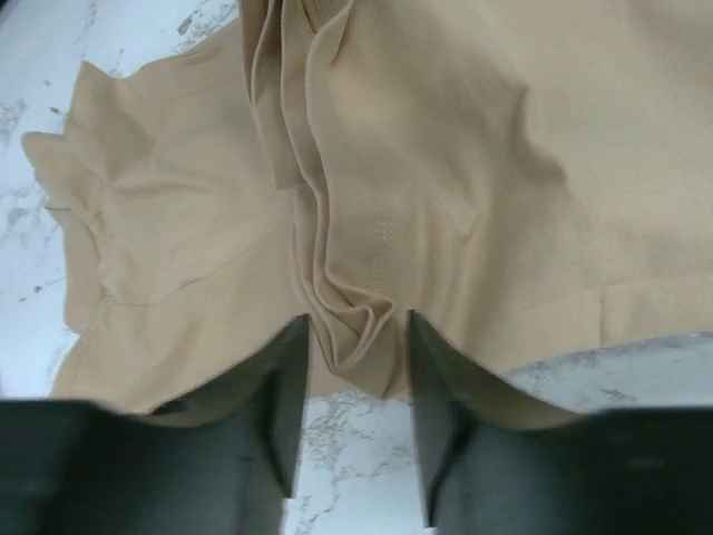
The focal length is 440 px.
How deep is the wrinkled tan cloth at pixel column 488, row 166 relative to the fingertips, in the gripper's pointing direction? about 8 cm
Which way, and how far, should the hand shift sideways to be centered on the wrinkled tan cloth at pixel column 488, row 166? 6 cm right
